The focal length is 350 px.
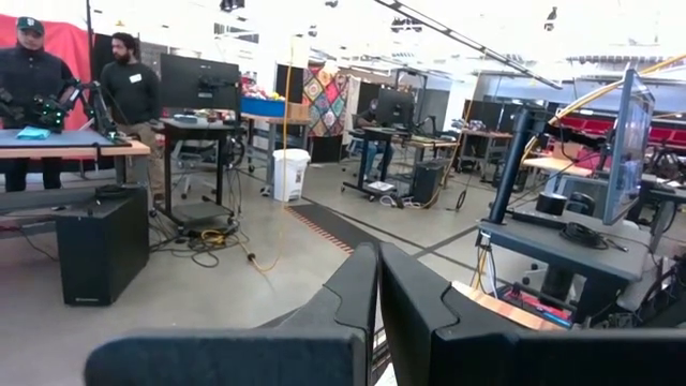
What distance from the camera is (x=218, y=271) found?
2.609 metres

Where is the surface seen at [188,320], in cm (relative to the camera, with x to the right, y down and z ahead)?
(-94.0, 73.7, 205.4)

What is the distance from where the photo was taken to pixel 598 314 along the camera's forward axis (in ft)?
2.940

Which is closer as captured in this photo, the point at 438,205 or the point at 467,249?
the point at 467,249

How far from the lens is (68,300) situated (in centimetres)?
204.4

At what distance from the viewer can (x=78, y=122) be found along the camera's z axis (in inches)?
113.74

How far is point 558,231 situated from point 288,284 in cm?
185.1

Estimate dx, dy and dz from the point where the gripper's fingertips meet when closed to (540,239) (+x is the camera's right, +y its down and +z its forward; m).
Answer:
(0.609, 0.119, 0.989)

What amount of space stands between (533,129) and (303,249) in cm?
230.3

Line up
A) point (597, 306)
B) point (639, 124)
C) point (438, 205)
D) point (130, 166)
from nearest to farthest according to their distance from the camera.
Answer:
point (597, 306) → point (639, 124) → point (130, 166) → point (438, 205)

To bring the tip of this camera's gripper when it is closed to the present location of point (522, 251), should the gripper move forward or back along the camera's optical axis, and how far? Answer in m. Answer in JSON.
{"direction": "forward", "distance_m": 0.986}

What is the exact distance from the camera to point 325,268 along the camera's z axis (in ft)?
9.239

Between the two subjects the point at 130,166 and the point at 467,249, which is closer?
the point at 130,166

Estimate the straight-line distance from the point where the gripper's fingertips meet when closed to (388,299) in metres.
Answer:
0.023

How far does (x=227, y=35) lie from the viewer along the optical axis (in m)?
5.190

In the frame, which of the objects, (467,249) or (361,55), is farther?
(361,55)

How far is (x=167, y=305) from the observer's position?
217.7 centimetres

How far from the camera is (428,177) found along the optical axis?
444.1 centimetres

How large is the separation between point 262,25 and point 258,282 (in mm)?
4434

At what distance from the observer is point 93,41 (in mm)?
3458

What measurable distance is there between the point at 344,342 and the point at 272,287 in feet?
8.451

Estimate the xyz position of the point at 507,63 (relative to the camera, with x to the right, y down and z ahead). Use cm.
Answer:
(237.2, -194.5, 506.7)

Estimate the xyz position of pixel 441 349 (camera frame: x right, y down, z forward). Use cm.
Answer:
(1.5, 2.5, 5.6)

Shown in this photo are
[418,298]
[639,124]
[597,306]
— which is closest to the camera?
[418,298]

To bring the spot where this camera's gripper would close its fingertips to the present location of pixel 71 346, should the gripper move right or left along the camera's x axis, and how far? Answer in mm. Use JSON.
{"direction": "left", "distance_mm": 1421}

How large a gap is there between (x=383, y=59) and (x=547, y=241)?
5.068 m

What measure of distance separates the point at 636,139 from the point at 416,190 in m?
3.444
